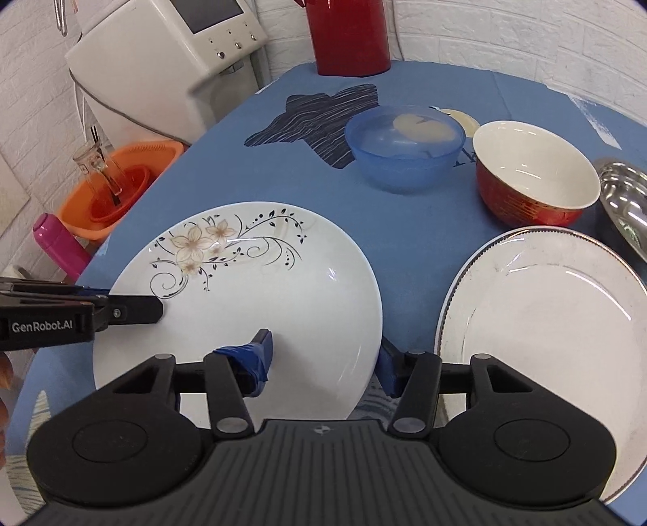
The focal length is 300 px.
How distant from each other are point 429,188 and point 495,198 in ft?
0.231

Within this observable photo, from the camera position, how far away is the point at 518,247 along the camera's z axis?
160 millimetres

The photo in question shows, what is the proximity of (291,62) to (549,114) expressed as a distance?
20.89 inches

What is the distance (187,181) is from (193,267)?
0.181 meters

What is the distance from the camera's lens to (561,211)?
0.141 meters

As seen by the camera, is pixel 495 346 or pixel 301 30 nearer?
pixel 495 346

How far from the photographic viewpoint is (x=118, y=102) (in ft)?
1.629

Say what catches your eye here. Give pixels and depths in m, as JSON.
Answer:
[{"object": "silver-rimmed plate", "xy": [546, 324], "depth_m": 0.144}, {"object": "floral plate", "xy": [242, 291], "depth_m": 0.173}]

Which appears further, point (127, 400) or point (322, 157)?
point (322, 157)

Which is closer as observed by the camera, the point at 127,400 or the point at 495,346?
the point at 127,400

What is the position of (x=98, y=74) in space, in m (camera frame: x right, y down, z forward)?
(-0.507, -0.427, 0.434)

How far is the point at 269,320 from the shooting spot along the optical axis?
6.32 inches

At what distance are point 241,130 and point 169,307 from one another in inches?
11.35

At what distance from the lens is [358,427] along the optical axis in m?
0.057

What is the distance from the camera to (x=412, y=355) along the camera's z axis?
0.096m

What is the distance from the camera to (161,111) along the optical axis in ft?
1.631

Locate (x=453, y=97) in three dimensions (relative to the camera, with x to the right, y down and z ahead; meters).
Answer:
(0.185, -0.234, 0.350)

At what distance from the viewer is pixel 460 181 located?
23.8cm
